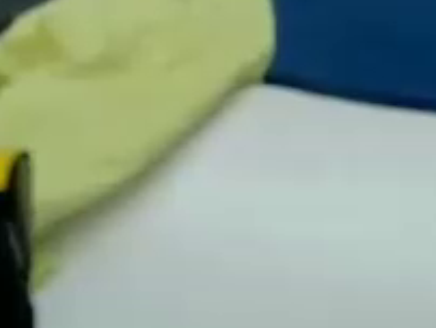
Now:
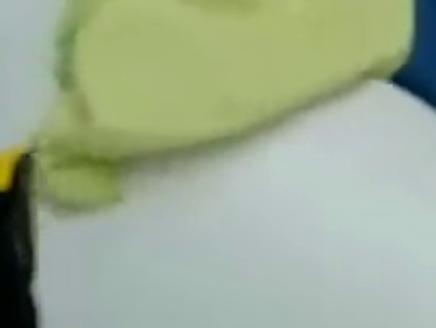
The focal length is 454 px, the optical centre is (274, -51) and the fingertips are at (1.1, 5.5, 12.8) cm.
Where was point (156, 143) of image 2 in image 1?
[66, 210]
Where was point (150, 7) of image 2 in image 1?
[33, 94]
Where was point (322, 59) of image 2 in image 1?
[195, 86]
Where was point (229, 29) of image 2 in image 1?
[106, 88]
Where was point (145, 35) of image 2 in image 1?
[34, 118]
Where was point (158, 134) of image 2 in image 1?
[63, 199]
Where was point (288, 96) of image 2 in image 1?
[171, 129]
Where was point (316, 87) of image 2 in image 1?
[195, 112]
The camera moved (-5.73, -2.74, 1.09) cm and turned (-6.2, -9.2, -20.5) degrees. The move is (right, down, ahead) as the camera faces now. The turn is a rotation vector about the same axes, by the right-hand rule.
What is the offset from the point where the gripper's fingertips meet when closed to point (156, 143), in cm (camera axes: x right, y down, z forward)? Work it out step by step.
Same point in image 1: (66, 210)
Lens distortion: too large to triangulate
Estimated depth: about 21.9 cm
Right of the camera: about -6.3 cm
Down from the camera: about 10.3 cm
Offset = (right, down, depth) - fingertips = (-6.3, 10.3, 21.9) - (1.1, 5.5, 12.8) = (-7.4, 4.8, 9.1) cm
Would closing now pinch that exact spot? no
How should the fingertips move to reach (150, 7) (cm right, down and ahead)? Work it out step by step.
Same point in image 1: (33, 94)
Lens distortion: too large to triangulate
Estimated depth: about 29.9 cm
Right of the camera: about -8.5 cm
Down from the camera: about 3.9 cm
Offset = (right, down, depth) - fingertips = (-8.5, 3.9, 29.9) - (1.1, 5.5, 12.8) = (-9.6, -1.6, 17.1) cm
Would closing now pinch that exact spot? no
